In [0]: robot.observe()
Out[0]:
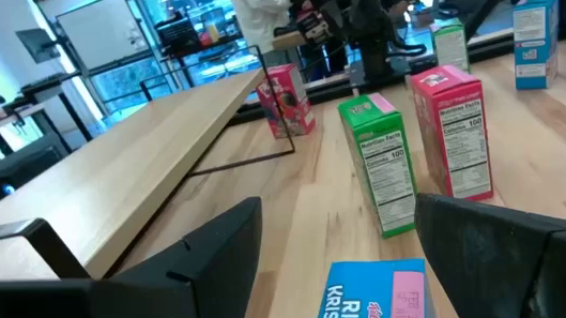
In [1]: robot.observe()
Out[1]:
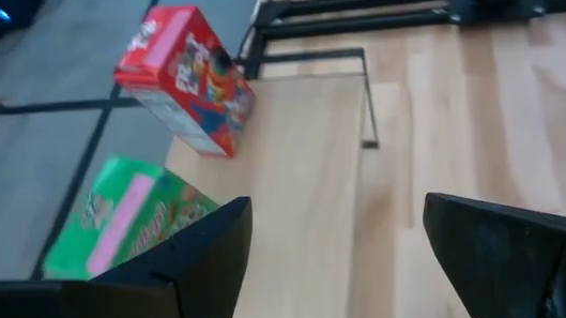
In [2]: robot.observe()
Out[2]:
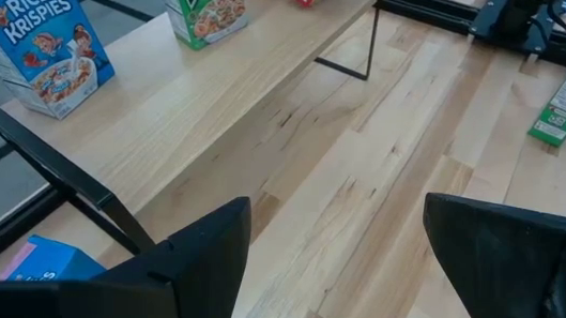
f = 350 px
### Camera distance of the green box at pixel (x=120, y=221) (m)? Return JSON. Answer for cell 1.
{"result_m": 0.195}

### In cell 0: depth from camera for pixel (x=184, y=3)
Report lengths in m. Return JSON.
{"result_m": 4.293}

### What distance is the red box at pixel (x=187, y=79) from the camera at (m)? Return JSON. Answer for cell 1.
{"result_m": 0.270}

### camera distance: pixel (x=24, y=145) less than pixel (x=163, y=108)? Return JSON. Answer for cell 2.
{"result": true}

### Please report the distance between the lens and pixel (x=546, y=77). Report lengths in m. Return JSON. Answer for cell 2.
{"result_m": 0.541}

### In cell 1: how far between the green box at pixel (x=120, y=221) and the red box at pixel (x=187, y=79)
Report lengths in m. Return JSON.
{"result_m": 0.122}

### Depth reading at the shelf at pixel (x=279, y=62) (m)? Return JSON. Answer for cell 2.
{"result_m": 0.354}

